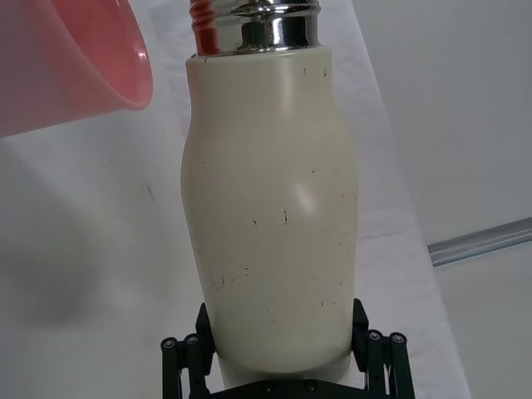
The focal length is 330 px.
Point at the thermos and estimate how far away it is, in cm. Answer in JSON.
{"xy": [269, 199], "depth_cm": 10.3}
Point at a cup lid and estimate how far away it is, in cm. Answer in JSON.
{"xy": [66, 61], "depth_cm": 8.4}
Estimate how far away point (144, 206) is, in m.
0.285
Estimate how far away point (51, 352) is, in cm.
14.8
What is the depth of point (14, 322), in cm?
13.5
